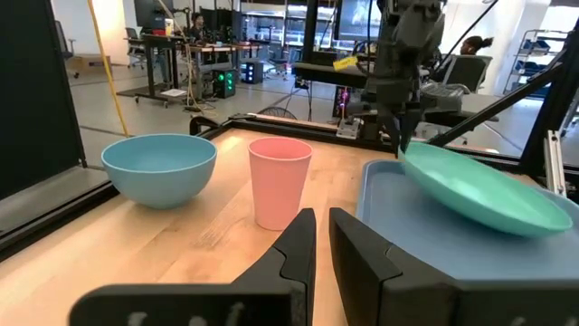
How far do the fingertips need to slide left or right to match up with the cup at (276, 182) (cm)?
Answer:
left 2.9 cm
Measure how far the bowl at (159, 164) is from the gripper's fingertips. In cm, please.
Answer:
40.8 cm
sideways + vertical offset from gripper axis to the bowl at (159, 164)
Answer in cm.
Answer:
left 21.8 cm and down 9.7 cm
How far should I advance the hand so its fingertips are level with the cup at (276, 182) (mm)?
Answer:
225 mm
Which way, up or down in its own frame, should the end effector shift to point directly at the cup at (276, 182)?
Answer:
down
